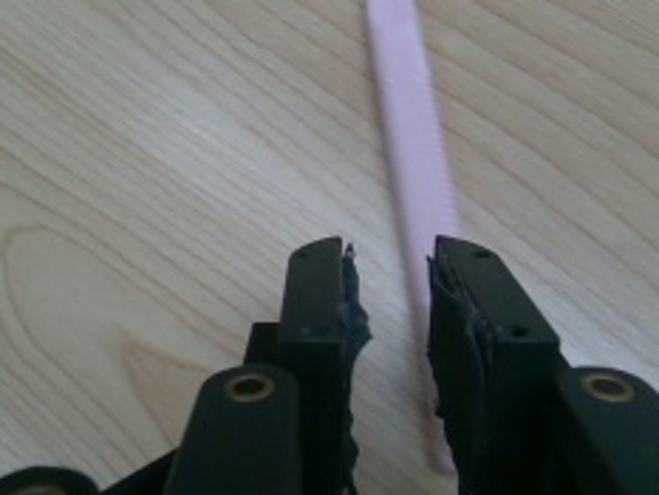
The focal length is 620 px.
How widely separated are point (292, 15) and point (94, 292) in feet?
0.287

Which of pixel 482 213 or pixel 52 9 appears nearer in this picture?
pixel 482 213

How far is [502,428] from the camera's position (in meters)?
0.075

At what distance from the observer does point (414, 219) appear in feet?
0.456

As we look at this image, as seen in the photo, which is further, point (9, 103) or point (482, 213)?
point (9, 103)

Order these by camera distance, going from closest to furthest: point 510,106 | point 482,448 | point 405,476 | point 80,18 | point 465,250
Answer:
point 482,448
point 465,250
point 405,476
point 510,106
point 80,18

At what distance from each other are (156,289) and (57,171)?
4.3cm

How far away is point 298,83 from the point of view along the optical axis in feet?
0.511

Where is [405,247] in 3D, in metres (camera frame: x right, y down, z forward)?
(0.017, 0.000, 0.137)

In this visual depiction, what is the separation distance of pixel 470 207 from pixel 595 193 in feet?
0.092

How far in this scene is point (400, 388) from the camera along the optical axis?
12.5 centimetres

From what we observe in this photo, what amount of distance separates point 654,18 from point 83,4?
15.2 centimetres

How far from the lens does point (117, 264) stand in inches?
5.57

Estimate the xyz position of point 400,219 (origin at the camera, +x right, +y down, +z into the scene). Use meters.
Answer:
(0.016, -0.006, 0.139)

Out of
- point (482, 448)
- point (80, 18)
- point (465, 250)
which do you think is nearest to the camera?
point (482, 448)

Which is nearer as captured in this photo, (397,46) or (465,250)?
(465,250)

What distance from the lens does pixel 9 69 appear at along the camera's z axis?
0.545 feet

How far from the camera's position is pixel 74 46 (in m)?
0.167

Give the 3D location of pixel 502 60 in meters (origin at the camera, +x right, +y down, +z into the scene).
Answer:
(0.043, -0.046, 0.153)

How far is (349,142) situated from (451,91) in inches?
1.12

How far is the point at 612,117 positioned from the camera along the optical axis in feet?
0.473

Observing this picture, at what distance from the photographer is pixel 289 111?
0.153 metres

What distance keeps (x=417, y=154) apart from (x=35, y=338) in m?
0.096
